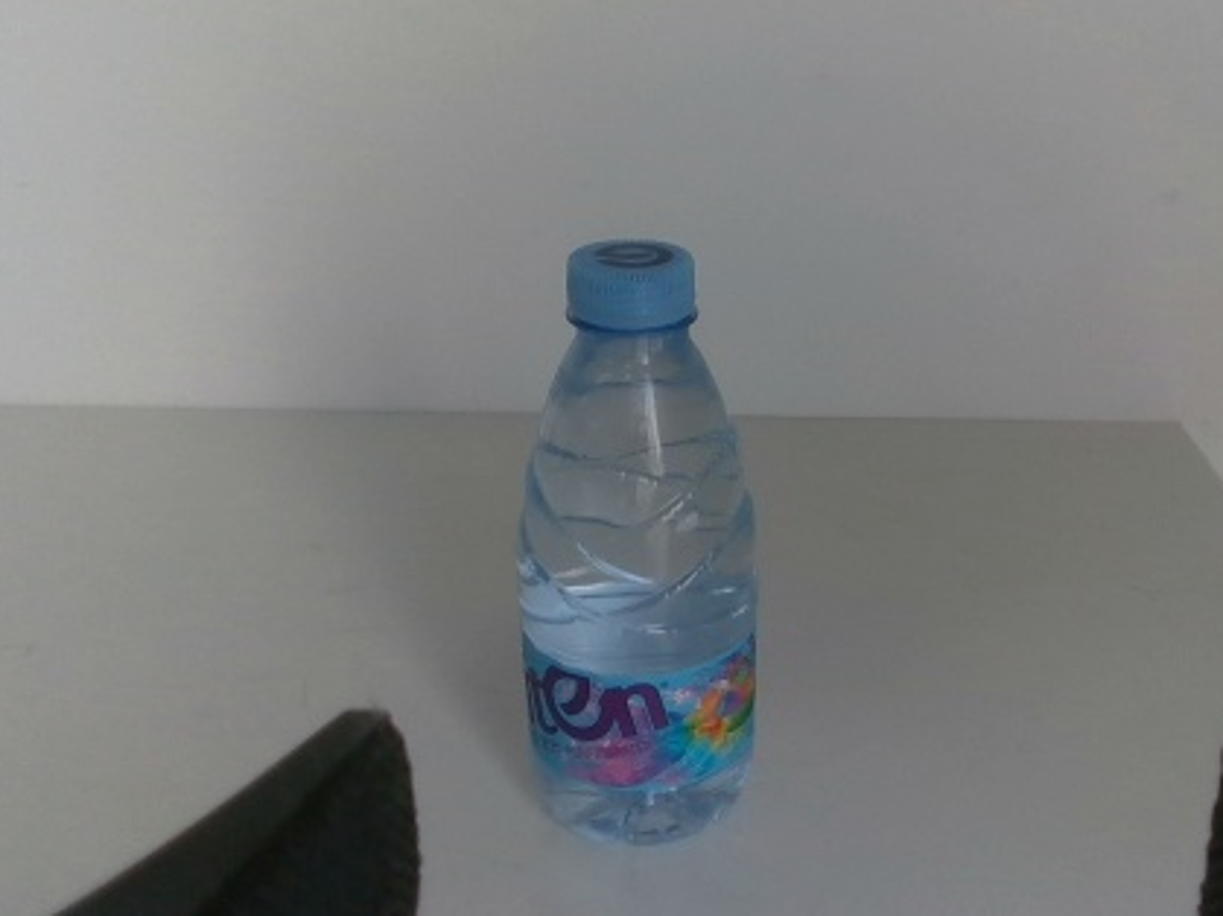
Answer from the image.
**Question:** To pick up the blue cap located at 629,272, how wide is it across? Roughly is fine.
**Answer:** 3 centimeters.

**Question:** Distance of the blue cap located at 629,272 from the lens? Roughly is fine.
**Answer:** 32 centimeters.

